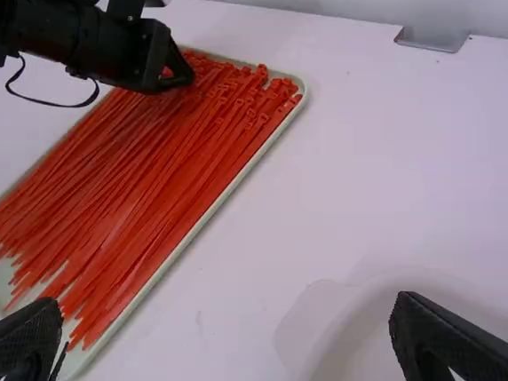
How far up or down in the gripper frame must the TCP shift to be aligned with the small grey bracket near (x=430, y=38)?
up by 5.5cm
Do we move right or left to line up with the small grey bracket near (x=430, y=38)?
right
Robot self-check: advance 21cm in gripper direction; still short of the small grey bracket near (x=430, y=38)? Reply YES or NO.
YES
